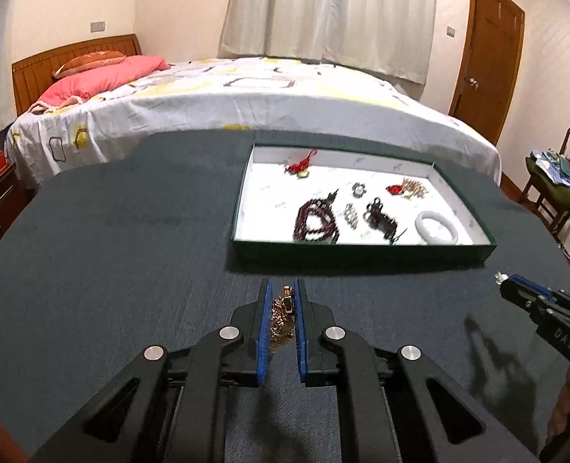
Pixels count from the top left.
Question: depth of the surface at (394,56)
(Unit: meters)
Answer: 1.381 m

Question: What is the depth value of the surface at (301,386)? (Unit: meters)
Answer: 0.153 m

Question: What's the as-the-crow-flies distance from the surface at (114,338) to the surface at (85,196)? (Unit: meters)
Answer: 0.258 m

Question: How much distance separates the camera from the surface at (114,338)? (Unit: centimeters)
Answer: 15.7 cm

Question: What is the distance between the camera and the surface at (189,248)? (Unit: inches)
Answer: 9.4 in

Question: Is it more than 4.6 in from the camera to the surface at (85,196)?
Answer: yes

